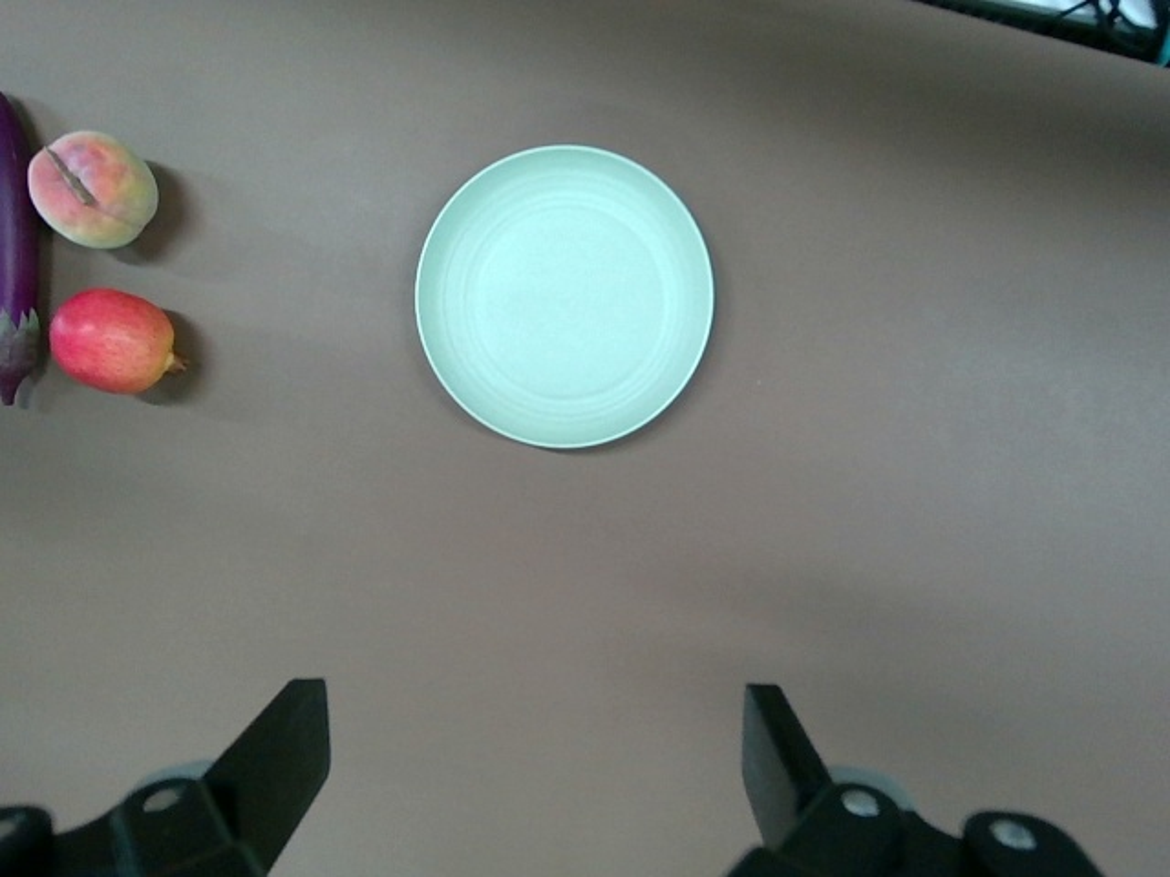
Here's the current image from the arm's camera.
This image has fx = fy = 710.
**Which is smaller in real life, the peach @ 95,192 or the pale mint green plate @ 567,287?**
the peach

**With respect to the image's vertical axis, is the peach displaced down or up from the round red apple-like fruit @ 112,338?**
up

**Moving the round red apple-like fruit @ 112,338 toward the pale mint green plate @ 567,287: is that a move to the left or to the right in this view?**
right

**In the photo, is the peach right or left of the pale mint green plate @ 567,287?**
left

